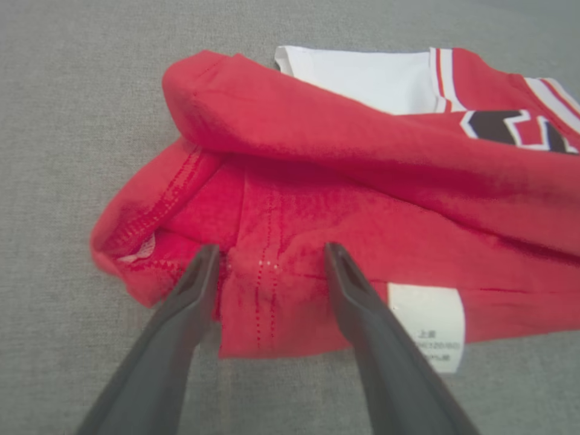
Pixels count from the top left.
When point x=341, y=404 and point x=377, y=341 are compared by camera distance, the farther is point x=341, y=404.
Seen from the camera, point x=86, y=394 lies at a depth of 4.2 inches.
By my estimate, point x=244, y=412 is 4.5 inches from the camera.
Measured in 3D, the distance from point x=270, y=149 to point x=345, y=390 is 4.2 inches.
Seen from the camera, point x=48, y=66 lies further off than point x=270, y=149 by about 2.4 inches.
A string stretched from point x=377, y=341 to point x=244, y=412 would measure 3.1 inches.
